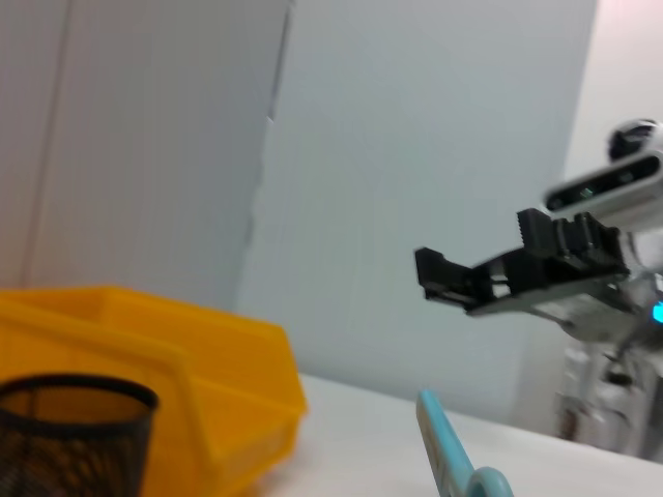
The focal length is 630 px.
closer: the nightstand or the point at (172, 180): no nightstand in this image
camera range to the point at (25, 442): 11 inches
